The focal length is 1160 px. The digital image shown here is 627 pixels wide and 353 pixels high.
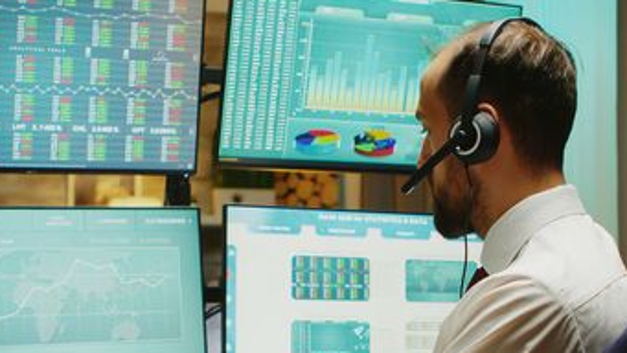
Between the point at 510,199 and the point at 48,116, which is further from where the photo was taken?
the point at 48,116

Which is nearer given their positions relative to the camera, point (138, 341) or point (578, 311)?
point (578, 311)

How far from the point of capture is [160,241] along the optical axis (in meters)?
2.03

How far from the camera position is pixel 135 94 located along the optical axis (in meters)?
2.15

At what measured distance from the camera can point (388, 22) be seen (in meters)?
2.31

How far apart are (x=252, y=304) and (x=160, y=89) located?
1.43 feet

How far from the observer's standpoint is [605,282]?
133cm

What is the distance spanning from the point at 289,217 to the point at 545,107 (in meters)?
0.77

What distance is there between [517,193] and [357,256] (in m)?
0.74

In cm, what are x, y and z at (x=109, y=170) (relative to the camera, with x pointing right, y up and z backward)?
(-37, 1, -213)

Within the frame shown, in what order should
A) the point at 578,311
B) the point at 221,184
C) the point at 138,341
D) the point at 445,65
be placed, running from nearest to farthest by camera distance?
1. the point at 578,311
2. the point at 445,65
3. the point at 138,341
4. the point at 221,184

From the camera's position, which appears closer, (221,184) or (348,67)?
(348,67)

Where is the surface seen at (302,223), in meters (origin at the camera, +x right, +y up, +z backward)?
(-0.02, -0.09, -2.17)

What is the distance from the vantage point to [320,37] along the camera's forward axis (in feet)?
7.41

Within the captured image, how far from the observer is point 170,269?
2.03 meters

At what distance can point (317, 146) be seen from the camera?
2278mm

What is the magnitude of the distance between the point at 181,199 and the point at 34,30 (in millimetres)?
414

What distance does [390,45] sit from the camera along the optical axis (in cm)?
231

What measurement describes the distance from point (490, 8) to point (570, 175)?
1.75 m

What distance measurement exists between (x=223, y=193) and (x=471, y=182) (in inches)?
173

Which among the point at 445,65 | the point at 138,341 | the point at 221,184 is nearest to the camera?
the point at 445,65

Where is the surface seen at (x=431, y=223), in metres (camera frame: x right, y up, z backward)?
(0.23, -0.09, -2.25)

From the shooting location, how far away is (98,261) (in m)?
1.99
